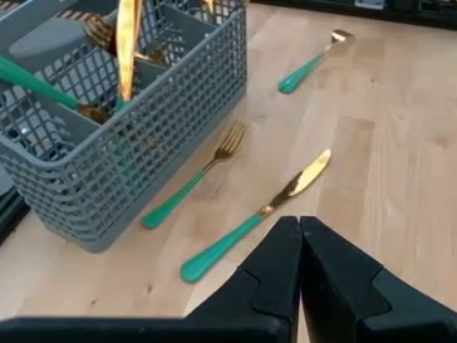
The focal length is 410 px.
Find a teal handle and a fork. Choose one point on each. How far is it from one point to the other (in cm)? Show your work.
Teal handle: at (202, 261), depth ≈ 39.4 cm
Fork: at (155, 217), depth ≈ 43.1 cm
Difference in the image plane ≈ 6.8 cm
Depth difference = 43.1 − 39.4 = 3.7 cm
Total distance = √(difference in the image plane² + depth difference²) = √(6.8² + 3.7²) = 7.7 cm
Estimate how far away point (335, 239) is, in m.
0.09
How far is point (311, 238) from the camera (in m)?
0.09
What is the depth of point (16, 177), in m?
0.36
